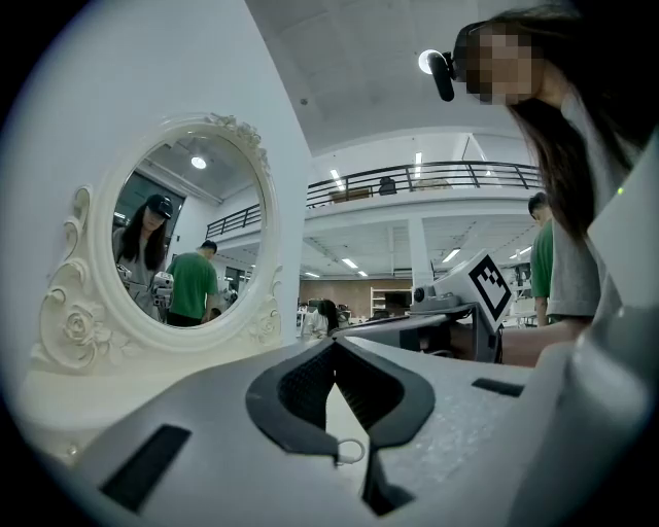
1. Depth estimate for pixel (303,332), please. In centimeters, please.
Roughly 186.6 centimeters from the viewpoint.
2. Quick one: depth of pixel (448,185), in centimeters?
About 250.9 centimeters.
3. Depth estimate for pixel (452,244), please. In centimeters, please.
The depth is 352.9 centimeters.
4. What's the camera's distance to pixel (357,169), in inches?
It's about 171.6 inches away.
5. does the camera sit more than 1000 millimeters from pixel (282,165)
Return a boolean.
false
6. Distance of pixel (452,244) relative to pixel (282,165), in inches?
approx 178.0 inches
